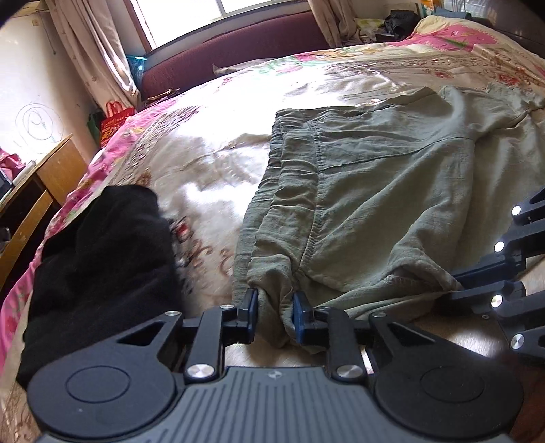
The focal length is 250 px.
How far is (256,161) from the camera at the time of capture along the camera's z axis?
31.3cm

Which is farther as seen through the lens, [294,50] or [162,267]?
[294,50]

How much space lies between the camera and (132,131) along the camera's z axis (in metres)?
0.77

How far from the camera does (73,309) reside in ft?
0.60

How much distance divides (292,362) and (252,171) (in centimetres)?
22.6

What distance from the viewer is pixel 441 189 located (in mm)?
174

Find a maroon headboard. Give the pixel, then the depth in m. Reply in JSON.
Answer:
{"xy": [238, 41], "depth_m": 1.590}

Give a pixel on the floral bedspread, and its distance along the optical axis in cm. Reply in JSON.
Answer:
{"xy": [211, 164], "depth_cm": 34.0}

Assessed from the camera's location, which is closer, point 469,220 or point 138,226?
point 469,220

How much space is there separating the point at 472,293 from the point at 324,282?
0.316 feet

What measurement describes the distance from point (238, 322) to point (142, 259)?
0.520ft

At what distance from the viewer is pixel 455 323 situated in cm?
12.3

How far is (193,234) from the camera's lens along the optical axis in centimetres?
25.3

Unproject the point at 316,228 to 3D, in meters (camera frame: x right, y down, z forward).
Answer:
(0.030, -0.006, 0.182)

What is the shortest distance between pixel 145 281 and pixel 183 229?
8.4 centimetres

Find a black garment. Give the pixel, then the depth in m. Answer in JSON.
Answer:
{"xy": [99, 259], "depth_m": 0.217}

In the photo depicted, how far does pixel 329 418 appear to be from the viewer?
0.04m

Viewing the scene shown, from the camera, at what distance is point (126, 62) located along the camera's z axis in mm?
1503

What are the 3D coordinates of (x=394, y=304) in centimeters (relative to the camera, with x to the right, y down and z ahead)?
(6.8, 3.9, 13.0)

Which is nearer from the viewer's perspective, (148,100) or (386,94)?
(386,94)
